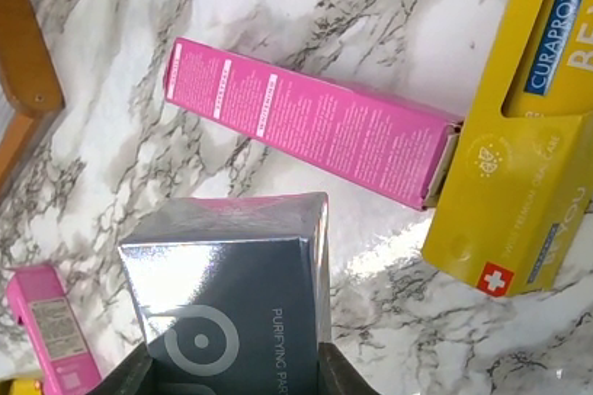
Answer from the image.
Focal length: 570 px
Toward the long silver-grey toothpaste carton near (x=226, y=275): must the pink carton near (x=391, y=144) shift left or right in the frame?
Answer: left
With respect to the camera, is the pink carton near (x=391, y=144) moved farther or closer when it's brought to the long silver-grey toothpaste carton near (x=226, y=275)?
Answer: closer
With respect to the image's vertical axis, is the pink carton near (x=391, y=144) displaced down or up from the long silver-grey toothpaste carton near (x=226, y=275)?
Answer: up
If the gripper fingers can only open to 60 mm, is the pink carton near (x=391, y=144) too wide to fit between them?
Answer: no
